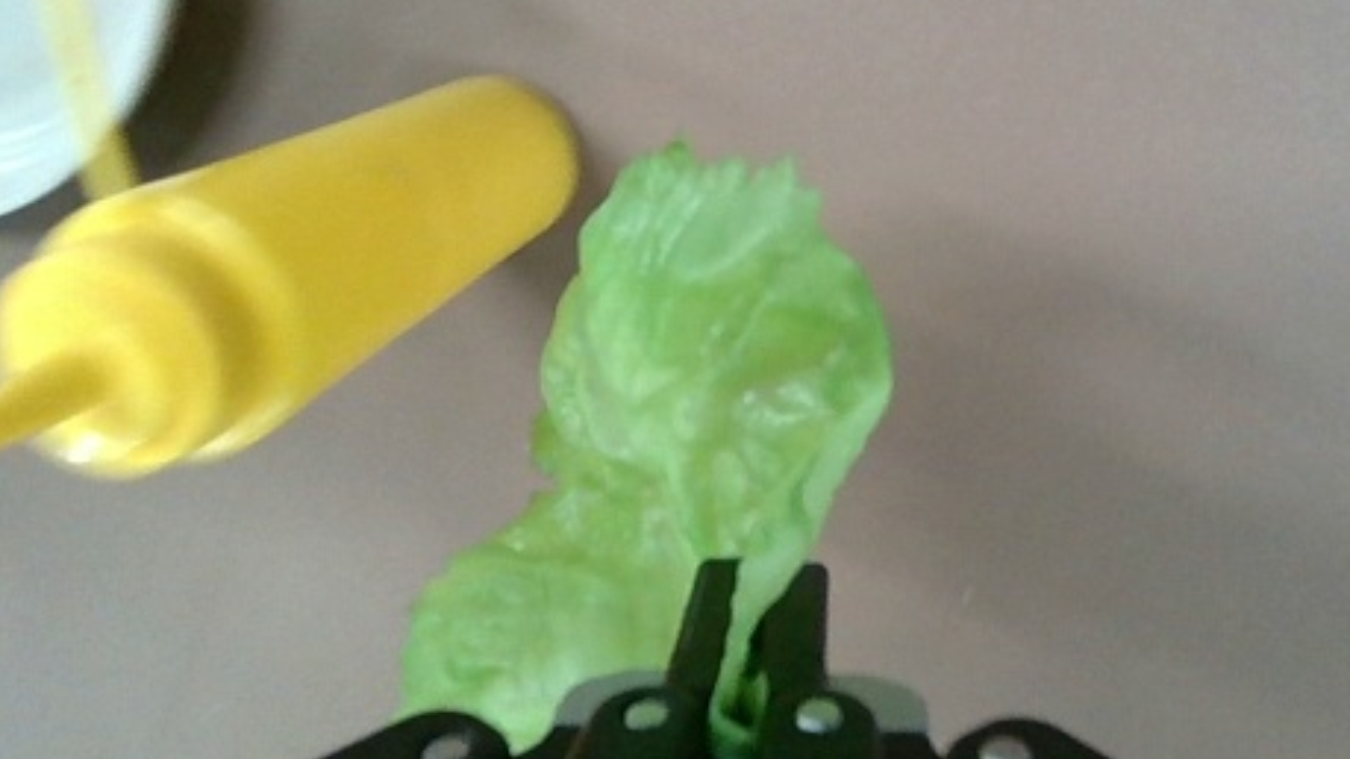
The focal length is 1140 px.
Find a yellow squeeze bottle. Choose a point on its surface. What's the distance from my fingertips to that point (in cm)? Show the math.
Where the fingertips would meet: pixel (767, 634), depth ≈ 16.4 cm
Yellow squeeze bottle: pixel (198, 301), depth ≈ 17.6 cm
Ahead = object depth - fingertip depth = 17.6 - 16.4 = 1.2 cm
Right of the fingertips ≈ -9.0 cm
Down from the fingertips ≈ -4.7 cm
Total distance = sqrt(ahead^2 + right^2 + down^2) = sqrt(1.2^2 + (-9.0)^2 + (-4.7)^2) = 10.2 cm
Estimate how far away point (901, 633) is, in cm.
33.2
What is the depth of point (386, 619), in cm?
35.4
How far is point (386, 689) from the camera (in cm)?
36.1
